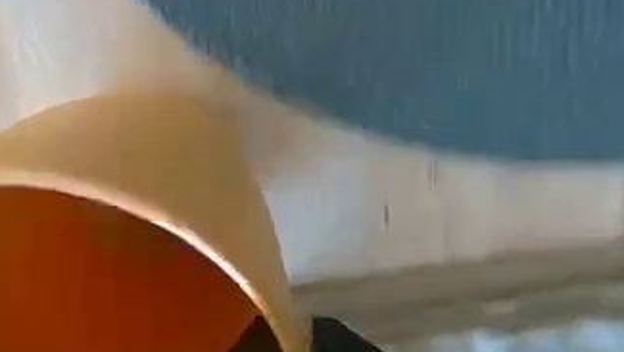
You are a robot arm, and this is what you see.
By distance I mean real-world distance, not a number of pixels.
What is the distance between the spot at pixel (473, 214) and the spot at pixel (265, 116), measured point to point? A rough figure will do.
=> approx. 7 centimetres
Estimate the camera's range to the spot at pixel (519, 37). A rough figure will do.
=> approx. 18 centimetres
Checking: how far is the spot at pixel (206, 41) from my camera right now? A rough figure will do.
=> approx. 17 centimetres
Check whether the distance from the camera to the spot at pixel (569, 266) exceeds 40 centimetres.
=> no
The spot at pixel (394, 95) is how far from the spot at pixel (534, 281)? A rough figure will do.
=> approx. 8 centimetres
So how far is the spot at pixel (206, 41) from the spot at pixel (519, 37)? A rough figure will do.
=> approx. 9 centimetres
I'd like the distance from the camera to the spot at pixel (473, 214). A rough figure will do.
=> approx. 20 centimetres
